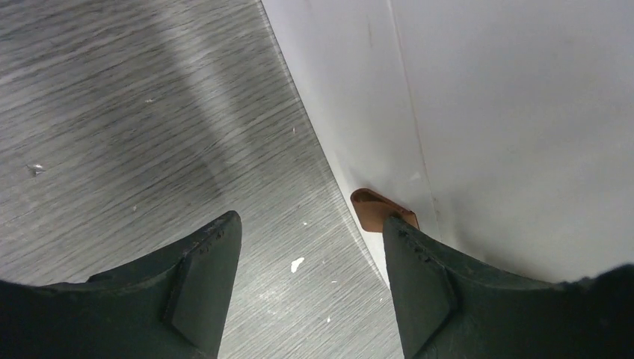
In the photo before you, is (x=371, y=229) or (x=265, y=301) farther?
(x=265, y=301)

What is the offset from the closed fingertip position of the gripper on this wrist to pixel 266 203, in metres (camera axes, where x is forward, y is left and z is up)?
(0.018, 0.024, 0.007)

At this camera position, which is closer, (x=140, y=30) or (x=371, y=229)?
(x=140, y=30)

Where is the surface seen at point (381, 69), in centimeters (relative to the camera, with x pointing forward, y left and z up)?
(10.1, -2.0, 3.5)

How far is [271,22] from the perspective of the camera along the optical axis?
0.14 meters

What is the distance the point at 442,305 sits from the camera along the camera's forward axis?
0.258 feet

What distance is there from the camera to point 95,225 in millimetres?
129

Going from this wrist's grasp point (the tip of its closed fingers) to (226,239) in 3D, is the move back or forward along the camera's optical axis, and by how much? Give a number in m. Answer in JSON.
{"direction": "back", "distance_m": 0.025}

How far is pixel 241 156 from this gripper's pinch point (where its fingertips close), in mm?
44

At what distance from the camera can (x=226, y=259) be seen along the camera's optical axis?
0.12 meters

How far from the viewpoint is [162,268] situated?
0.08 m

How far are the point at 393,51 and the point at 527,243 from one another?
67 millimetres

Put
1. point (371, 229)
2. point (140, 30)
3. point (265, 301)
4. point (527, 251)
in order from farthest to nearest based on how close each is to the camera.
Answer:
point (265, 301), point (371, 229), point (140, 30), point (527, 251)

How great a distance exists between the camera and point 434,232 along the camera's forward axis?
13.0 cm

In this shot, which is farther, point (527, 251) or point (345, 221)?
point (345, 221)

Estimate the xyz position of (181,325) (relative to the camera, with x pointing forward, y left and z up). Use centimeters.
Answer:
(8.3, 3.5, -3.7)

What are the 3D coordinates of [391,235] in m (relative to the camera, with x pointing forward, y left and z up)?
(0.131, -0.030, -0.022)

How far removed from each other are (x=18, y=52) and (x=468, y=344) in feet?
0.49

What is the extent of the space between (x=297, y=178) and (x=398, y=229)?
6.8 cm

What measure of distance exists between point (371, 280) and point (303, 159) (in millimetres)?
119

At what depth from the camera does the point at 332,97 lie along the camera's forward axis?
5.27 inches

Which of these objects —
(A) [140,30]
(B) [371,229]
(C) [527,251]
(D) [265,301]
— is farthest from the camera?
(D) [265,301]

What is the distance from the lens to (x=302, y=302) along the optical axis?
0.680 ft

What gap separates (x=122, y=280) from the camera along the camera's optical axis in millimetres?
69

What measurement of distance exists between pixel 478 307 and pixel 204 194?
121 mm

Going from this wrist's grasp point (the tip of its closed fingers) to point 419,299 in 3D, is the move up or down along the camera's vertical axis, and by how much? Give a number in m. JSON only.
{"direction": "down", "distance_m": 0.018}
